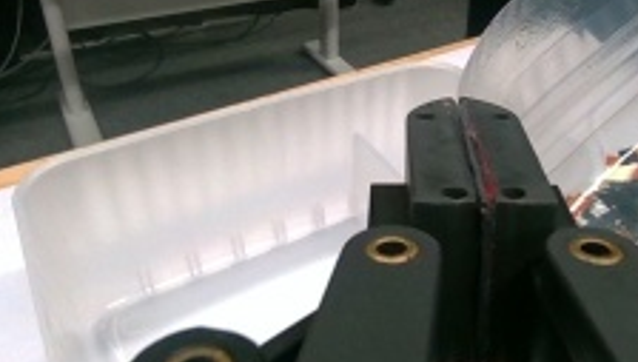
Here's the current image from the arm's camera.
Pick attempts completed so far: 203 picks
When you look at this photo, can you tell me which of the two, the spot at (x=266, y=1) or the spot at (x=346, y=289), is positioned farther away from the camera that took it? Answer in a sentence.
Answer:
Between the spot at (x=266, y=1) and the spot at (x=346, y=289), the more distant from the lens is the spot at (x=266, y=1).
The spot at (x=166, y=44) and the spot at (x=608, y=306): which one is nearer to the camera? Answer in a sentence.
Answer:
In the depth comparison of the spot at (x=166, y=44) and the spot at (x=608, y=306), the closer one is the spot at (x=608, y=306).
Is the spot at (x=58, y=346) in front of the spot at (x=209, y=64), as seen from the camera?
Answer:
Yes
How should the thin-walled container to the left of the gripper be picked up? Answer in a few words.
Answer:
Gently by the rim, without squeezing hard.
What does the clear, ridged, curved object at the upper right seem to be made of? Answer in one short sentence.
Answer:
It seems to be made of transparent plastic.
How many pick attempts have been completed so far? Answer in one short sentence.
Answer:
So far, 203 picks have been completed.
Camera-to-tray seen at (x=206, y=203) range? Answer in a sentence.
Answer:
The distance from the camera to the tray seen at (x=206, y=203) comes out to 34cm.
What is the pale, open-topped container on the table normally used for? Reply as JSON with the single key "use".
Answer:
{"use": "holding or sorting items"}
